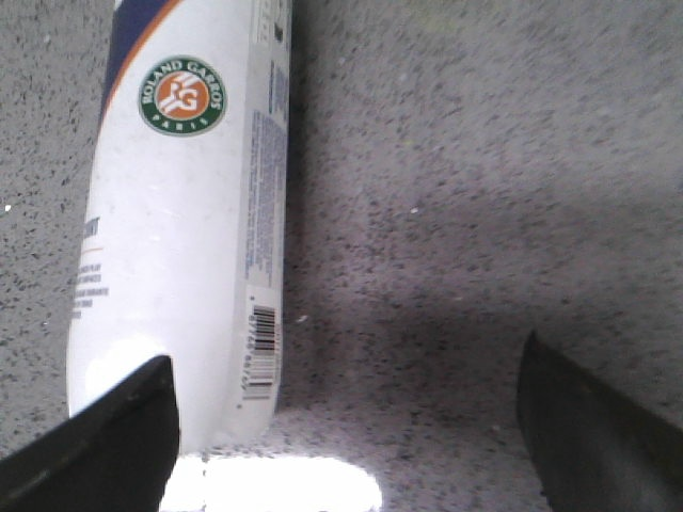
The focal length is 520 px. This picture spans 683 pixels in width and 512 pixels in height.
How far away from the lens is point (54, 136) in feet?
0.887

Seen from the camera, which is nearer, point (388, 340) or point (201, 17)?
point (201, 17)

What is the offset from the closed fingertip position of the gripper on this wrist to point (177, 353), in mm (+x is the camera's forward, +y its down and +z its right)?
(46, 2, -52)

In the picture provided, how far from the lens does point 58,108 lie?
27.4 centimetres

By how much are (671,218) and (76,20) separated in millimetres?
312

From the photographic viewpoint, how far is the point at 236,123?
0.601 ft

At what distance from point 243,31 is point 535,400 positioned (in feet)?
0.511

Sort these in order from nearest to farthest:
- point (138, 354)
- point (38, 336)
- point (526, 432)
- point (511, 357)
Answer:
point (526, 432) < point (138, 354) < point (511, 357) < point (38, 336)

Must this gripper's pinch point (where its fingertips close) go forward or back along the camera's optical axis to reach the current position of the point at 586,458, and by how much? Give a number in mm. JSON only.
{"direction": "back", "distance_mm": 29}

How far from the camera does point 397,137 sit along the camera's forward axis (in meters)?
0.252

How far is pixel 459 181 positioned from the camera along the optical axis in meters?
0.243

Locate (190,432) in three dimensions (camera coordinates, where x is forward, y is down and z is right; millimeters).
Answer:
(163, 58, -46)

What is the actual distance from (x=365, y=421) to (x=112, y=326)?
113 millimetres

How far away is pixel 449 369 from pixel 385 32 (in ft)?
0.548

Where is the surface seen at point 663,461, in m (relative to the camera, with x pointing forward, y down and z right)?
(0.070, 0.029, 0.043)

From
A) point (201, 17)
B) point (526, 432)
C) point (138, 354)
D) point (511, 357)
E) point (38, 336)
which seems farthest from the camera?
point (38, 336)

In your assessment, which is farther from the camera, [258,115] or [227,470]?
[227,470]

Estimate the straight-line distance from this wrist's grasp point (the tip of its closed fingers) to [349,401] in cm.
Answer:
11.4

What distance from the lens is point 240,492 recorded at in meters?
0.221

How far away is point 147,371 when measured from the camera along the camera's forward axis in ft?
0.341

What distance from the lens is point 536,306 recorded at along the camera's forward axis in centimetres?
22.7

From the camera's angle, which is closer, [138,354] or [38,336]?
[138,354]

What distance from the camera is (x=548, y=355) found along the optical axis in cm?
10.5

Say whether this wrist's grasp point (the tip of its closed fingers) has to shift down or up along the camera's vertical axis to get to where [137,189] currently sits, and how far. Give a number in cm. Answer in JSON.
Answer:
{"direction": "up", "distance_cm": 5.0}

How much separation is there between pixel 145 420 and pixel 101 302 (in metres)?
0.080

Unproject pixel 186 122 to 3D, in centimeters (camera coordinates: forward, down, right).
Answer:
(17.6, -4.1, -5.1)

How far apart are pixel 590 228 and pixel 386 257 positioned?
0.090 meters
